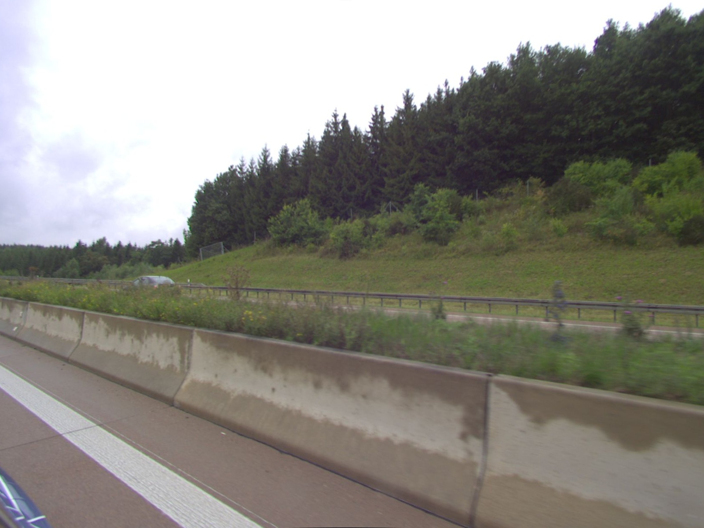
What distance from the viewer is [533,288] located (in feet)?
84.9

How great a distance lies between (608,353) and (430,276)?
29767 mm

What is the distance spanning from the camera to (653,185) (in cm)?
3221

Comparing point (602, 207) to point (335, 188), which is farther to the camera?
point (335, 188)

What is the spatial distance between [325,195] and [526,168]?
948 inches

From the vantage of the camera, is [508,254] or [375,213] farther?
[375,213]

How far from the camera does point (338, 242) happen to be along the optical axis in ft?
139

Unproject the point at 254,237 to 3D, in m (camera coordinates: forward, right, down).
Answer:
(62.21, -13.90, -3.67)

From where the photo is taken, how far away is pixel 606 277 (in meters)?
24.8

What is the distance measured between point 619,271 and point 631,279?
1.36 meters

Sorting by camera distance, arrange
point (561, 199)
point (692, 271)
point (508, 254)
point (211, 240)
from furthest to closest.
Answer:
point (211, 240) > point (561, 199) > point (508, 254) > point (692, 271)

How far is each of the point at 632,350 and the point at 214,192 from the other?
71.2m

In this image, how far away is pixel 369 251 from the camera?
41961 millimetres

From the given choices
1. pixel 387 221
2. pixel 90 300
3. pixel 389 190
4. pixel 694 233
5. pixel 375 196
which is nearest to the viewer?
pixel 90 300

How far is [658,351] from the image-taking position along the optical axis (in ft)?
8.91

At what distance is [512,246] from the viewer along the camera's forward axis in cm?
3154

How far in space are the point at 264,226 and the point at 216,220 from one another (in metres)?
8.87

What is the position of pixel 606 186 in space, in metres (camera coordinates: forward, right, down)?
(33.44, 19.27, -5.73)

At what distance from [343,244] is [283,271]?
276 inches

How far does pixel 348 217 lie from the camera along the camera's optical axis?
5568 centimetres

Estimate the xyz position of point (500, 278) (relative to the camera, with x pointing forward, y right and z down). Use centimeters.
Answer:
(2845, 959, 91)

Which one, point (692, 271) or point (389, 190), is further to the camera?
point (389, 190)

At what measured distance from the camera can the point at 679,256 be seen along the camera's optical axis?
80.1 feet
